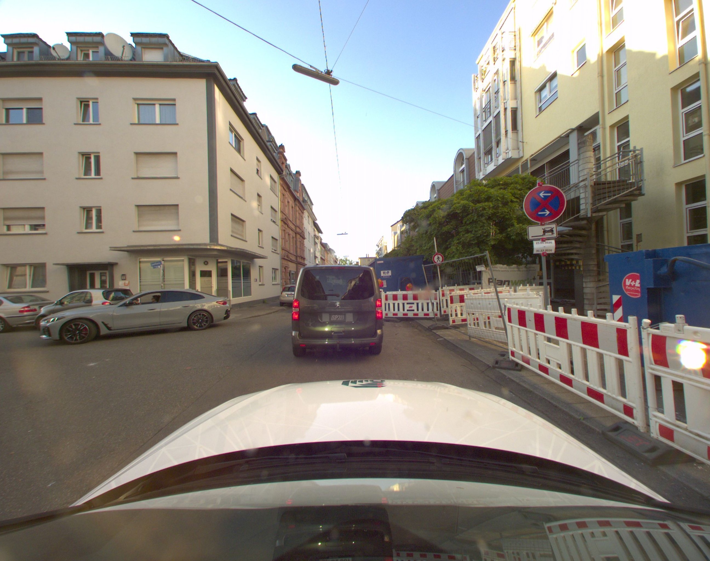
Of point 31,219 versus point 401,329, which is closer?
point 401,329

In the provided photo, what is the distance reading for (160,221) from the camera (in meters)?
13.8

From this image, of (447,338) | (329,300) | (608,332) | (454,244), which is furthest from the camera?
(454,244)

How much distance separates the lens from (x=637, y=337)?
2.31 metres

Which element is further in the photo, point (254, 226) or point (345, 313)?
point (254, 226)

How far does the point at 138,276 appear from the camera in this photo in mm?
13650

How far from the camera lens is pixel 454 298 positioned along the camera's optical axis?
8182mm

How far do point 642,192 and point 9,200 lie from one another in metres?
26.3

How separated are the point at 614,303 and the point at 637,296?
1.96 feet

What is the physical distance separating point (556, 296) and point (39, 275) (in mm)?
27179

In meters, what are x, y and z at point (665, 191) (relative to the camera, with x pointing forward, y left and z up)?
(8.24, -9.48, 2.68)

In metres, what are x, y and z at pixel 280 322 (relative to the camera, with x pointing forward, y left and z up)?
(10.37, 3.09, -1.67)

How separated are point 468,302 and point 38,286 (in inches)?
807

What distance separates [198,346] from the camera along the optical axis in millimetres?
6690

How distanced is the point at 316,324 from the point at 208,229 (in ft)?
38.3

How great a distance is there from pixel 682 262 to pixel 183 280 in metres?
16.5

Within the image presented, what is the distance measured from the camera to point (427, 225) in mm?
10538

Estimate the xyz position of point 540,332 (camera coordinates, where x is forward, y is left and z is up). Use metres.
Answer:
(3.64, -2.47, -0.73)

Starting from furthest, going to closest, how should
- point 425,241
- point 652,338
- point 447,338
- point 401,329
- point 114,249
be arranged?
point 114,249 → point 425,241 → point 401,329 → point 447,338 → point 652,338

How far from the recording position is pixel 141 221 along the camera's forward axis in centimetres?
1377

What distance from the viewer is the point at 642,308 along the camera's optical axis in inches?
135

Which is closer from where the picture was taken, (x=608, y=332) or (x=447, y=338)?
(x=608, y=332)

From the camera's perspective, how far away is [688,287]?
3003mm
